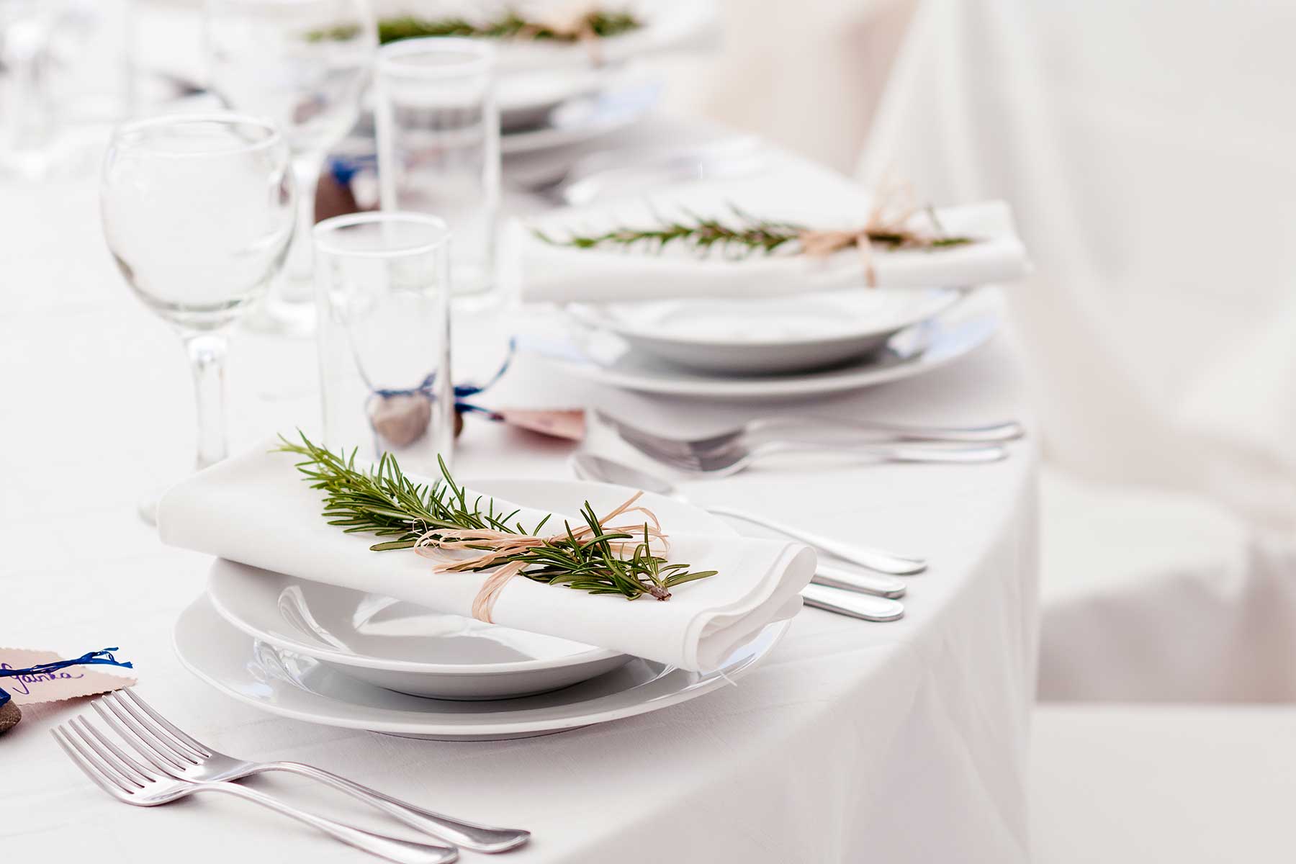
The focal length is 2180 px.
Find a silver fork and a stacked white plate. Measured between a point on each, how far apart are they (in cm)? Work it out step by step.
Silver fork: at (223, 766), depth ≈ 84.7 cm
Stacked white plate: at (429, 651), depth ≈ 92.2 cm
Difference across the image ≈ 8.1 cm
Depth difference = 92.2 − 84.7 = 7.5 cm
Total distance = √(difference across the image² + depth difference²) = √(8.1² + 7.5²) = 11.0 cm
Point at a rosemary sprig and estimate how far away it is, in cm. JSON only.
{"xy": [747, 236], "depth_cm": 125.9}
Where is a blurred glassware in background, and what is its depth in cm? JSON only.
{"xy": [197, 233], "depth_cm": 102.2}
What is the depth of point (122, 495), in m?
1.110
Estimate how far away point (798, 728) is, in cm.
88.4
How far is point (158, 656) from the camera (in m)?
0.948
